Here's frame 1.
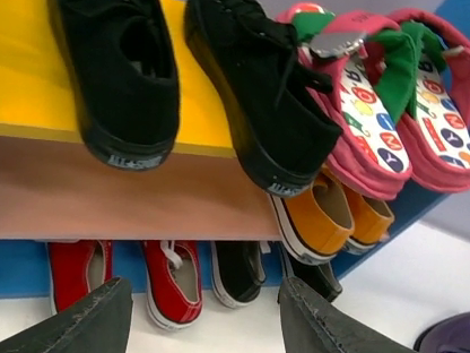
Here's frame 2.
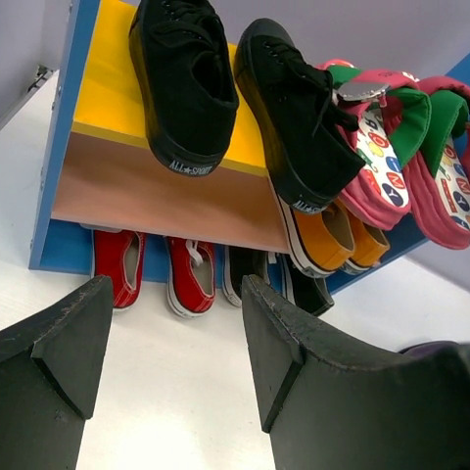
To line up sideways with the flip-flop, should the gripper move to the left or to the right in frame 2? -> right
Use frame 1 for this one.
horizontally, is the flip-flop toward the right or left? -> right
